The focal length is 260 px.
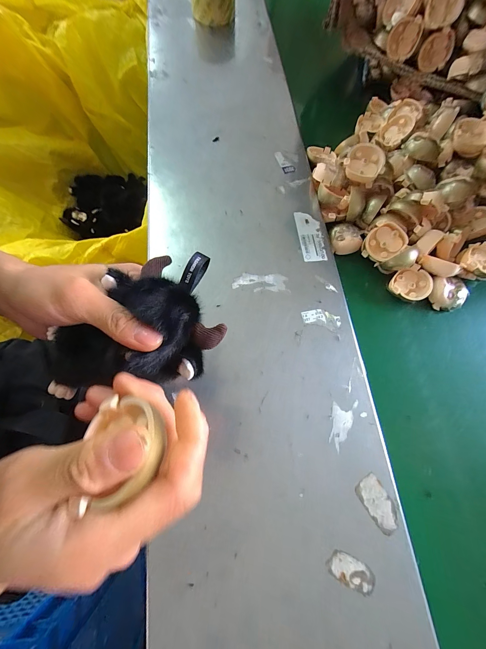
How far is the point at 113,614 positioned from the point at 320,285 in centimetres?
85.5

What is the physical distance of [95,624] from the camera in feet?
1.710

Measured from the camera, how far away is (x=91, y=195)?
0.754 meters

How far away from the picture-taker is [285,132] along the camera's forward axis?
0.423 meters

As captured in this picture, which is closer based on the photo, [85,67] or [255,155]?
[255,155]

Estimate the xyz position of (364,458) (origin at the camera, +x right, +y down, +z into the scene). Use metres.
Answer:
(0.123, 0.136, 0.265)

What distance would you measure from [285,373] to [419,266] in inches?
9.34

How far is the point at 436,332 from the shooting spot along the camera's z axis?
34.8 centimetres

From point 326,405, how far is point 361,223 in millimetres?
261

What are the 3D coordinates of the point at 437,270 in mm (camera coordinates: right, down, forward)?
(254, -70, 342)

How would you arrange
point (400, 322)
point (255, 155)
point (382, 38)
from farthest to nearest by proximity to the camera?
point (382, 38) → point (255, 155) → point (400, 322)

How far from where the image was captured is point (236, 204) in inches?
14.49

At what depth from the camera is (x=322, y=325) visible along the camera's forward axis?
313 millimetres

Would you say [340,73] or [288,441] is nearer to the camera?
[288,441]

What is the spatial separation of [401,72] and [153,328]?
616 mm

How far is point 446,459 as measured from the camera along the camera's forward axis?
0.289m

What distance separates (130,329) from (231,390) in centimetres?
14.5

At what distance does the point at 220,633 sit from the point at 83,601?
48.6 cm

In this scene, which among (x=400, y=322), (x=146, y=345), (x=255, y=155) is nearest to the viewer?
(x=146, y=345)

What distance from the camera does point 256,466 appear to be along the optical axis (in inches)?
10.12

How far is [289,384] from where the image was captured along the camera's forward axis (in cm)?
28.6

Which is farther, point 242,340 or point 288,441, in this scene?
point 242,340

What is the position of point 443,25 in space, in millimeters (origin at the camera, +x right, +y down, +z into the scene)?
(305, -453, 397)
